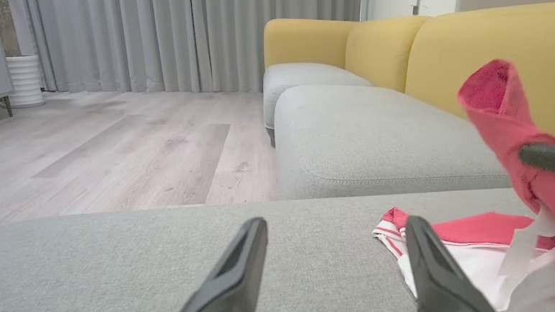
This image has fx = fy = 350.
What's the depth of the spot at pixel (152, 222) in this frame? Give it in cm. Leave out the unit.

40.0

Could you estimate how far the spot at pixel (312, 44) is from the camera? Give it in cm. Leave out the unit.

271.2

Compute the depth of the spot at pixel (396, 9) in camera coordinates. Give it in cm. Leave out the unit.

253.0

